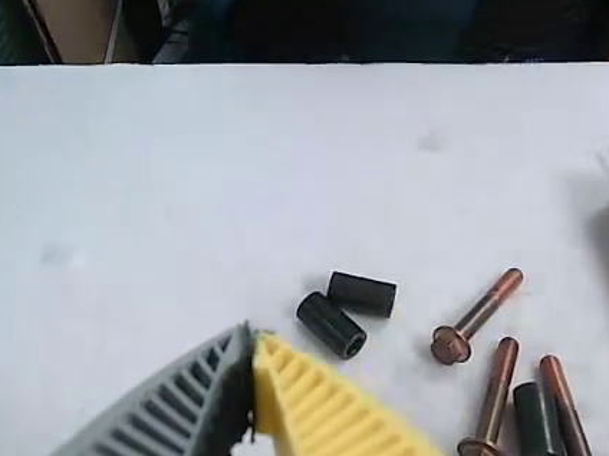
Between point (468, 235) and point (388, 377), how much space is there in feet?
0.330

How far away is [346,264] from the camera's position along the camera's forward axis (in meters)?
0.350

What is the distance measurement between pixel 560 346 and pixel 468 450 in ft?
0.246

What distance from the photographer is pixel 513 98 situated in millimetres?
442

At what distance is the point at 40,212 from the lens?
380 millimetres

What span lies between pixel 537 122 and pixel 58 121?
12.58 inches

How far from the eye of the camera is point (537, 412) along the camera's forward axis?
0.920 ft

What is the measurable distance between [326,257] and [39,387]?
6.14 inches

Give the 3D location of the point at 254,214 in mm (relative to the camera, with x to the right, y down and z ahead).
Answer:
(-29, -8, 376)

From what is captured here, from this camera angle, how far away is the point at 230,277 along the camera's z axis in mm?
346

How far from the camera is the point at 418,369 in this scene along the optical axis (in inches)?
12.13

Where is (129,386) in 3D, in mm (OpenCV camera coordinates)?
(-82, 74, 305)

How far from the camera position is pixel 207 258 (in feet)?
1.162

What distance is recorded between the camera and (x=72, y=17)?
119.0cm

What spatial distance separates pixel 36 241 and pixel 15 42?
82.3cm

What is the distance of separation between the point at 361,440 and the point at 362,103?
372 mm

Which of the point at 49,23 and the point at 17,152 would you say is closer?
the point at 17,152

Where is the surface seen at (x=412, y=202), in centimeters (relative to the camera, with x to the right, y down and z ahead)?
(6.3, -1.5, 37.9)

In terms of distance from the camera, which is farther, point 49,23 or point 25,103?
point 49,23

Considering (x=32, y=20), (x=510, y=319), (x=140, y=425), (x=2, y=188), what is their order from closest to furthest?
(x=140, y=425) → (x=510, y=319) → (x=2, y=188) → (x=32, y=20)

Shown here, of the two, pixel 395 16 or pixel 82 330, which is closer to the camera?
pixel 82 330

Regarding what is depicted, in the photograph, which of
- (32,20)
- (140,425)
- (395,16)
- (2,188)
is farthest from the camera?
(32,20)

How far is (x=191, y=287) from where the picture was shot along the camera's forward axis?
0.342 metres
